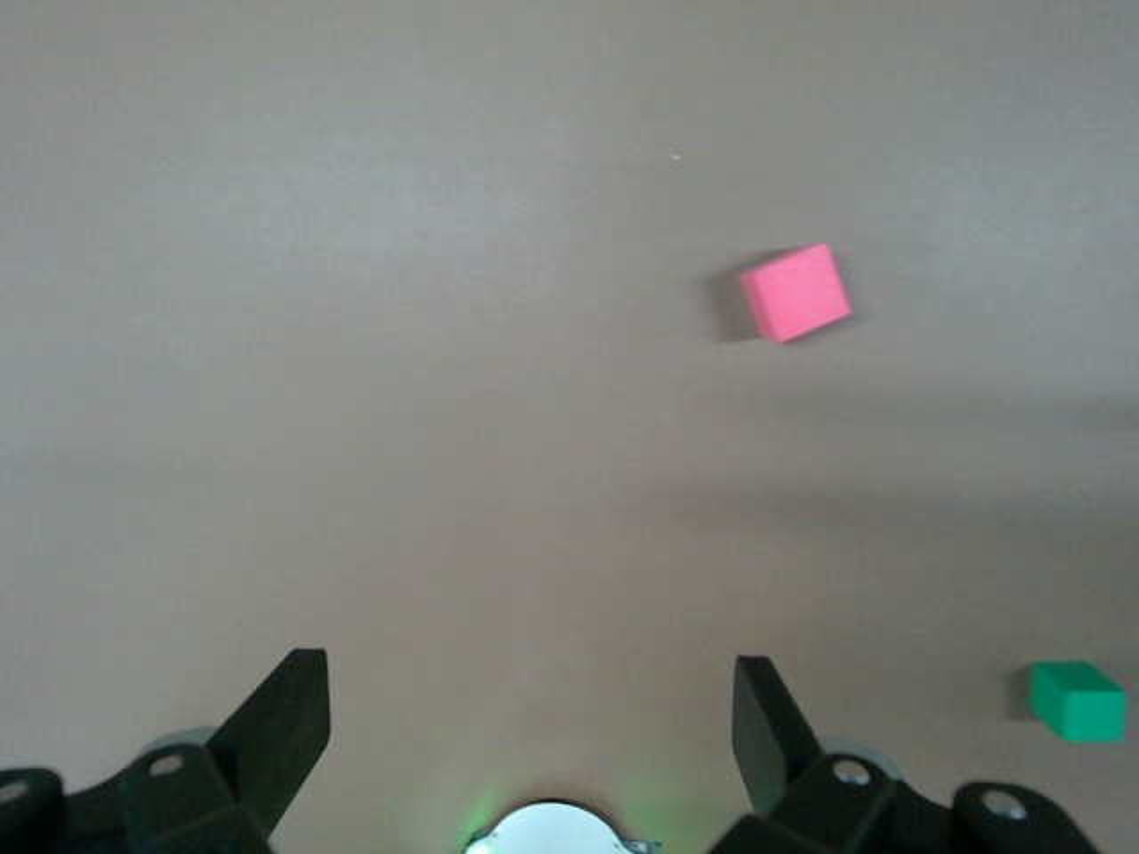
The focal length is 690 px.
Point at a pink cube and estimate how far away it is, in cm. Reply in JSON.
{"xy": [796, 294], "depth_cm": 53.3}
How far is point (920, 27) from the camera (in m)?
0.542
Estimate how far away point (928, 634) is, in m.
0.647
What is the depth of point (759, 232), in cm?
58.1
